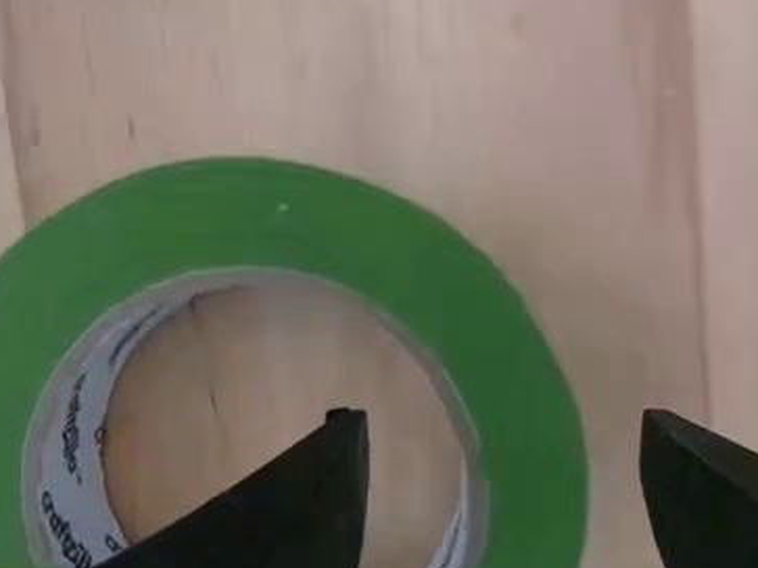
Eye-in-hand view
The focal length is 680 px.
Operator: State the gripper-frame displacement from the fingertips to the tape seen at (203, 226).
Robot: 49 mm to the left, 34 mm up and 11 mm forward
